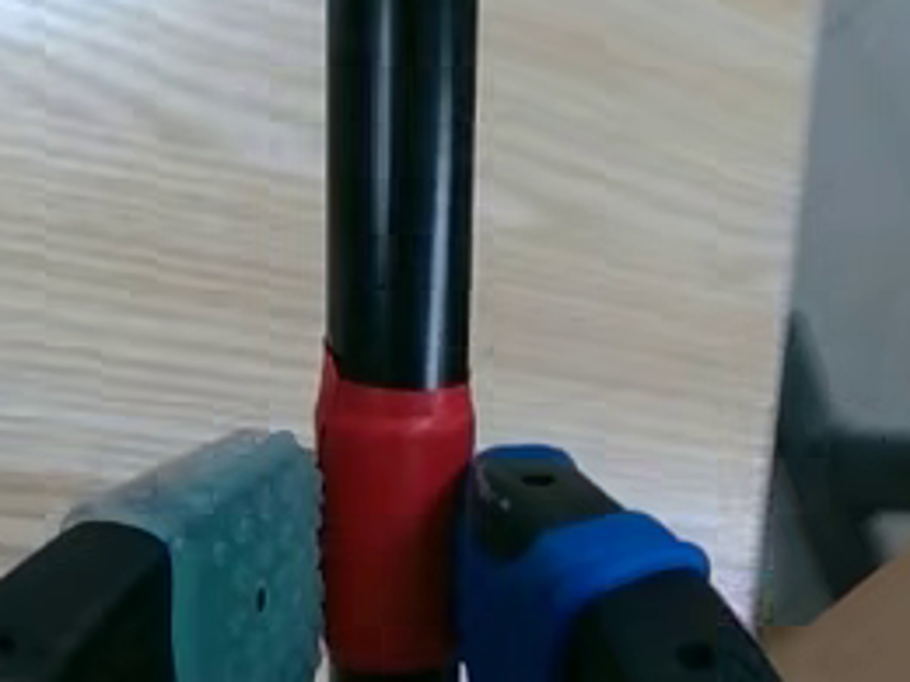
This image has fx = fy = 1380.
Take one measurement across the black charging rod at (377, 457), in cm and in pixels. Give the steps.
Physical size ≈ 1.2 cm
Endpoints: (319, 457), (466, 458)
Size in the image = sqrt((466 - 319)^2 + (458 - 457)^2) = 147 px
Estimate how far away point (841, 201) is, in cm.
141.7
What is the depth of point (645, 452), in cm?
38.8
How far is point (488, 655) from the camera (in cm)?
10.7
